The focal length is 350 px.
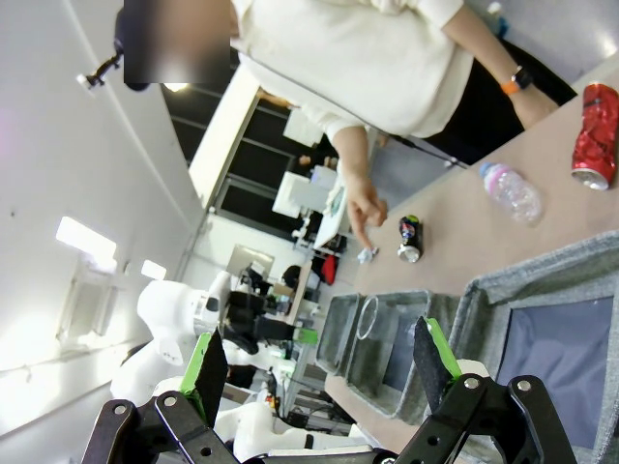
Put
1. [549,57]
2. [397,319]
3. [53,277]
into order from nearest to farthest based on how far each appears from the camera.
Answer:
[397,319], [549,57], [53,277]

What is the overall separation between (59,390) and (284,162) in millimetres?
5664

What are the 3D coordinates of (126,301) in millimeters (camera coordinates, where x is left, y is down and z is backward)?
(2060, 701, -3658)

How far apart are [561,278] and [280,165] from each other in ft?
22.392

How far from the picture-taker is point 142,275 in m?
4.006

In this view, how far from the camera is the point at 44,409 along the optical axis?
6.828 ft

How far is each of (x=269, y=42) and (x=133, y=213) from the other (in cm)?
313.9

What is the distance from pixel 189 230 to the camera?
5.656 meters

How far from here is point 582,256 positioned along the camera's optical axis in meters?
0.257

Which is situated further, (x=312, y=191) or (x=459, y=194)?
(x=312, y=191)

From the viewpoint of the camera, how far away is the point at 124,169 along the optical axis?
281.3cm

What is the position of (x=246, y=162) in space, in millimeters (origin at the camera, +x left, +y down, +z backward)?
(1200, -1510, -6838)

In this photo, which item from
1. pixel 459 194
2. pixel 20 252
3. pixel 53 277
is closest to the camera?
pixel 459 194

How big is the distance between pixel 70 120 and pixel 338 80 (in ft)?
6.520

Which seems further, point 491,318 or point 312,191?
point 312,191

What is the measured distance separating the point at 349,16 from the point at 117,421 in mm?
690

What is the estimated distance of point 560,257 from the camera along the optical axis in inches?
11.23

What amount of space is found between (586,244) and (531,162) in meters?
0.278

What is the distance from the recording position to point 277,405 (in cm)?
233.5

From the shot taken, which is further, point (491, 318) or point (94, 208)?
point (94, 208)

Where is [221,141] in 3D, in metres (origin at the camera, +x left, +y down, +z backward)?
(1.694, -1.928, -6.696)

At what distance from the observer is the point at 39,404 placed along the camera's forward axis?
2002 mm

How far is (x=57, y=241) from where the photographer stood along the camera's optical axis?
2.079 meters
